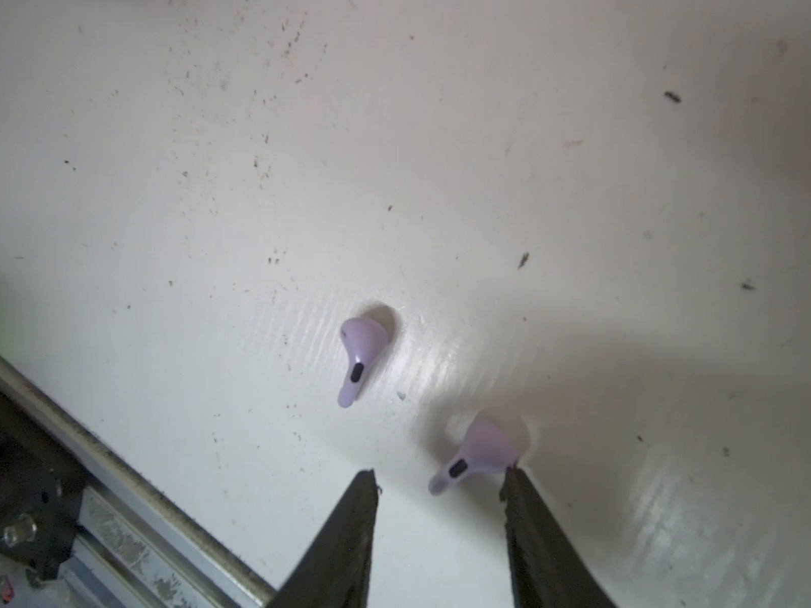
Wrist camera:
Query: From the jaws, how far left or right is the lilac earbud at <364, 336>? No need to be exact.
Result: Left 2 centimeters.
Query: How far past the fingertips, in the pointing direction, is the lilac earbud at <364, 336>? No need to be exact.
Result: 3 centimeters.
